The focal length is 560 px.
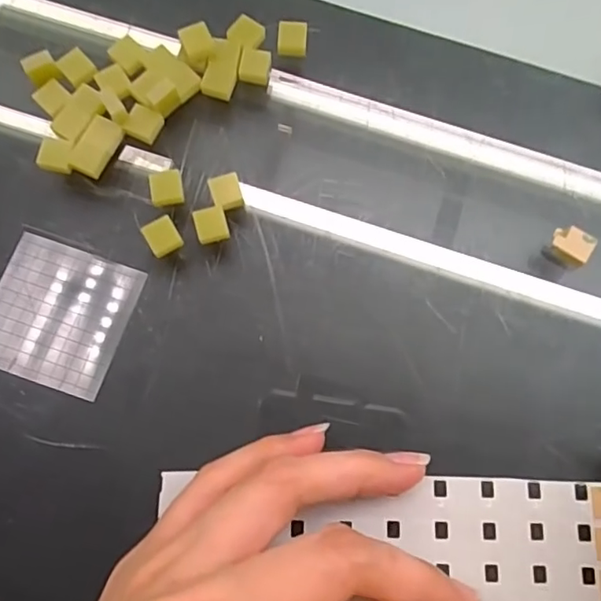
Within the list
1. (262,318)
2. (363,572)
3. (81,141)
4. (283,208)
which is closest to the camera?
(363,572)

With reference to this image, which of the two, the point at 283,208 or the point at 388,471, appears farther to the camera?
the point at 283,208

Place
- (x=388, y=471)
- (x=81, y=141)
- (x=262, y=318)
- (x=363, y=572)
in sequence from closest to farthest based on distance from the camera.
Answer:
(x=363, y=572)
(x=388, y=471)
(x=81, y=141)
(x=262, y=318)

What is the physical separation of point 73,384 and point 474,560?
2.524 metres

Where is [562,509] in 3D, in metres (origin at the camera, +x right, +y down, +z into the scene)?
(0.080, 0.064, 0.172)

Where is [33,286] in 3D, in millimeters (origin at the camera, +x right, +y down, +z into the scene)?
(-1106, -57, 2324)

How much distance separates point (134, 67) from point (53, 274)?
2.347 m

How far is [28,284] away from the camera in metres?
2.296

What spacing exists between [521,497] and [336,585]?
0.072m

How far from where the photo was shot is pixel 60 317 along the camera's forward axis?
7.893ft

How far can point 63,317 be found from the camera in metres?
2.407

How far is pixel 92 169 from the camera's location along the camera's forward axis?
192 mm

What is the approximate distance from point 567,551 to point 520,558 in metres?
0.015

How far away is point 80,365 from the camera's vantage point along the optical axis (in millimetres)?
2453

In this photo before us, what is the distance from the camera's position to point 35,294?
7.645 feet

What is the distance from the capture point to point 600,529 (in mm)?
170

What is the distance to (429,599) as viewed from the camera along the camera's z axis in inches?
5.66

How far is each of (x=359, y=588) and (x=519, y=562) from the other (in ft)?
0.204

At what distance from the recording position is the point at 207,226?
0.188 metres

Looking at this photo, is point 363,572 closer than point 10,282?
Yes

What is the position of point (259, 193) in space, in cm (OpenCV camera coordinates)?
(-5.8, -15.2, 80.0)

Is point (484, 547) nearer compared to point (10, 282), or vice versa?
point (484, 547)

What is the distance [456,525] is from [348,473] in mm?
42
